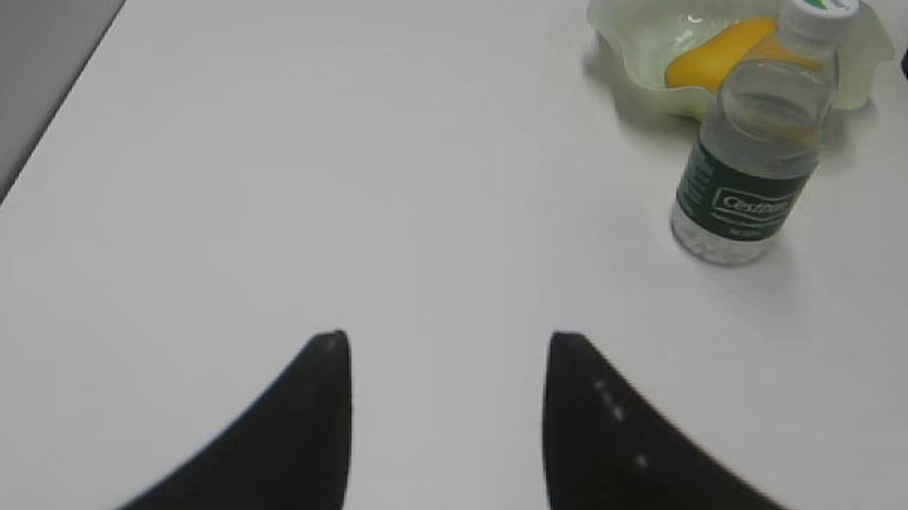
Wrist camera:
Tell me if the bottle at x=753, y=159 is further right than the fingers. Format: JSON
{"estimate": true}
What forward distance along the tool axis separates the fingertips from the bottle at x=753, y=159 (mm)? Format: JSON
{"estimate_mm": 265}
